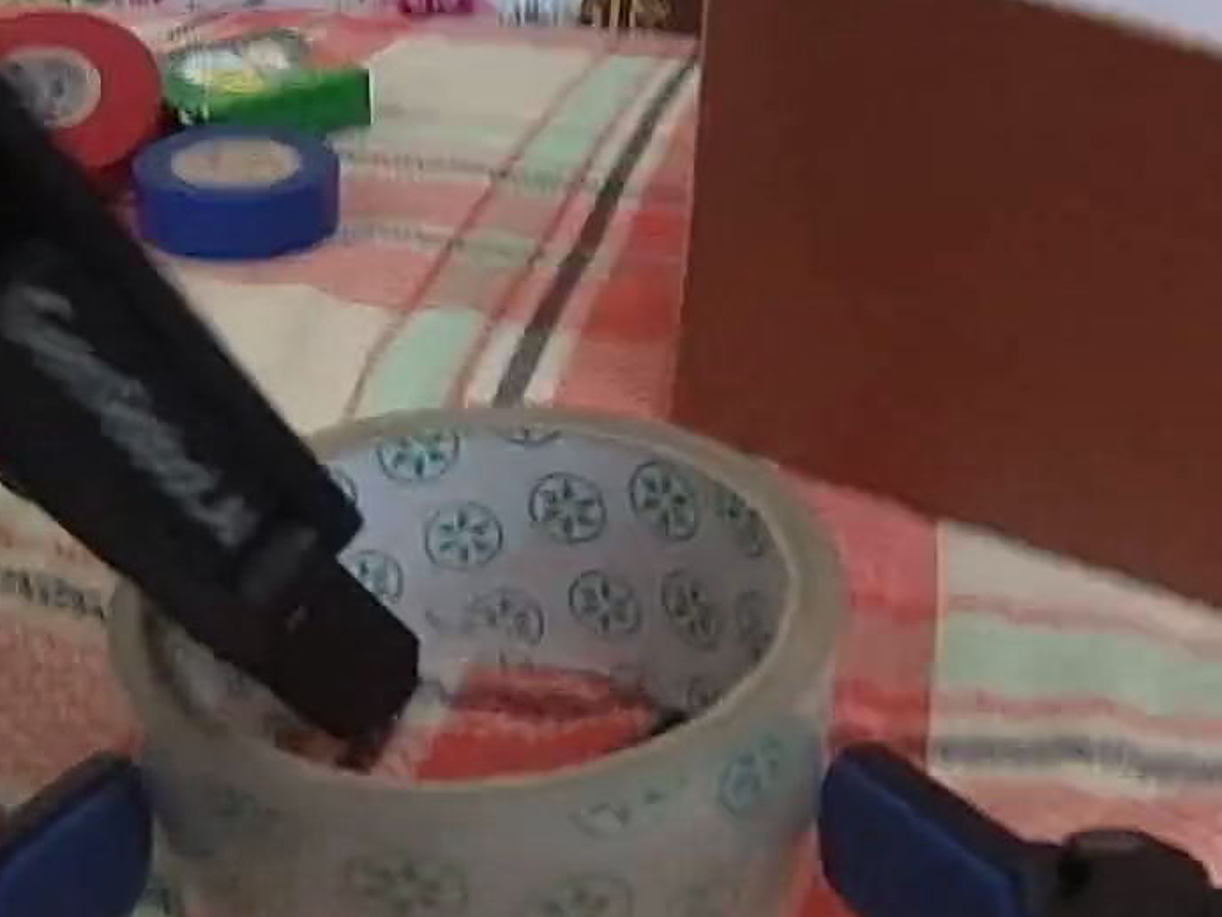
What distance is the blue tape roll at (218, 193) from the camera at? It's about 31.8cm away.
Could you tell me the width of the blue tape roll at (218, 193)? The blue tape roll at (218, 193): about 5.2cm.
